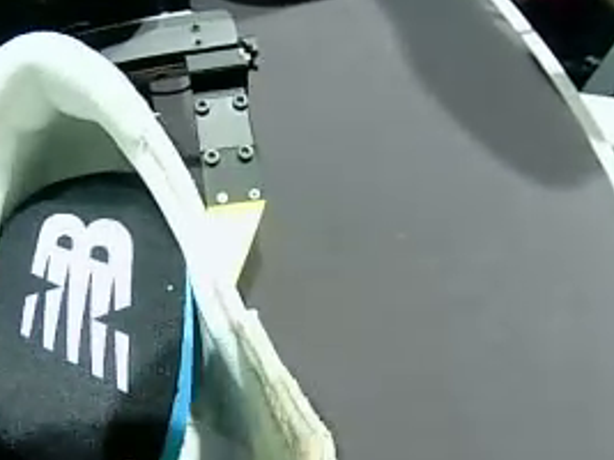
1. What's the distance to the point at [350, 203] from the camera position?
Estimated at 24.7 centimeters.
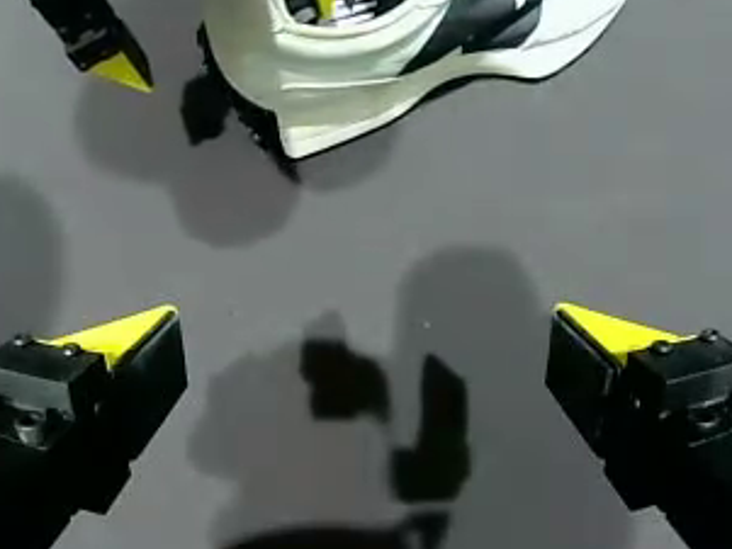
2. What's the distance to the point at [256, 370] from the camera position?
Estimated at 26.3 centimeters.
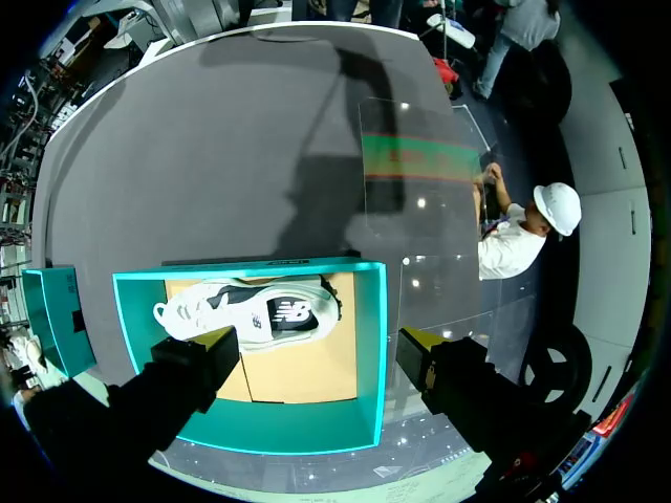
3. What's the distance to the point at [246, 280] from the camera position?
Estimated at 35.3 centimeters.
